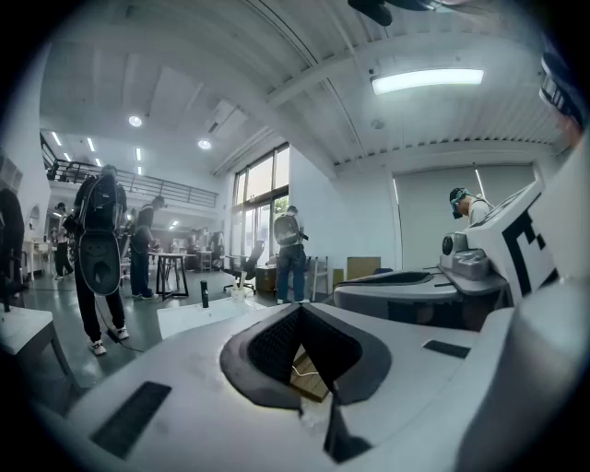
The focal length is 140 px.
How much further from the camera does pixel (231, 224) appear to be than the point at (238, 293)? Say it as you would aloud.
four hundred eighty-two centimetres

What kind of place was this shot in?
It looks like a large workshop or lab with white walls and a high ceiling.

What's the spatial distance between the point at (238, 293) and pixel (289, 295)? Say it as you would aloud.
one hundred fifty-three centimetres

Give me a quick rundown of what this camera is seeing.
It's a wide fisheye view of a bright indoor space with several people standing around, some of them wearing backpack-like gear. In the foreground is a pale surface with a dark-rimmed opening in it, and a white panel with a bold black pattern is at the right. Tall windows, a railing up high and ceiling lights are visible further back.

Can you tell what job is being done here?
The exact task isn't clear, but a few people seem to be standing and working with equipment.

